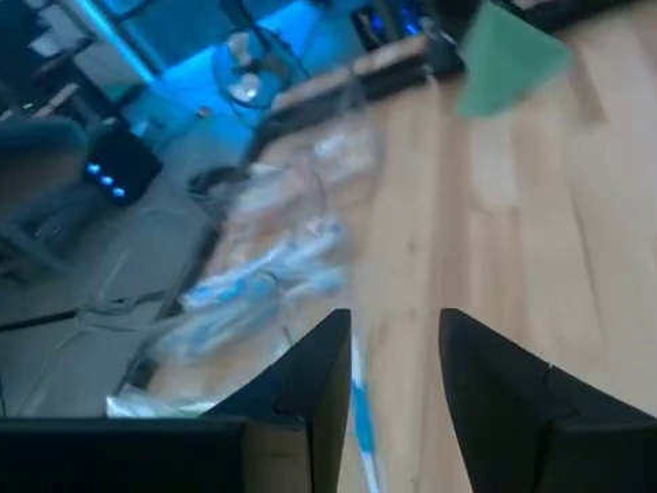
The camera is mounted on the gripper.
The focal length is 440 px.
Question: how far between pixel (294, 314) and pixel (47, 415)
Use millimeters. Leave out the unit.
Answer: 228

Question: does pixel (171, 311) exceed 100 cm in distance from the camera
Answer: no

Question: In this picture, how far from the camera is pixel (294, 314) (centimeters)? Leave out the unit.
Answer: 44.6

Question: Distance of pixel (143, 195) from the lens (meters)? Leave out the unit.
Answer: 3.643

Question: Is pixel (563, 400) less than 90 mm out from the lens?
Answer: yes

